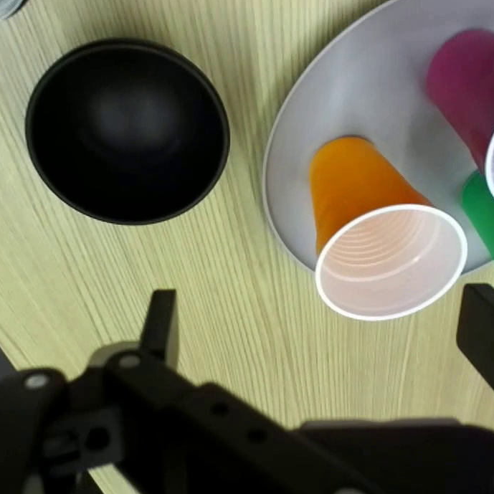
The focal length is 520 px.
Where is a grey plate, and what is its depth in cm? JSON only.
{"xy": [357, 95], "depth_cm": 37.6}
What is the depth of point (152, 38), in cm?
34.1
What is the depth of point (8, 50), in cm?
33.8
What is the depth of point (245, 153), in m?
0.40
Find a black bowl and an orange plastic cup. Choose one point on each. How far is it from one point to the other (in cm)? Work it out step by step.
Black bowl: pixel (125, 122), depth ≈ 35.8 cm
Orange plastic cup: pixel (389, 242), depth ≈ 37.8 cm
Offset in the image plane ≈ 20.5 cm
Depth offset = 37.8 − 35.8 = 2.0 cm
Total distance = √(offset in the image plane² + depth offset²) = √(20.5² + 2.0²) = 20.6 cm
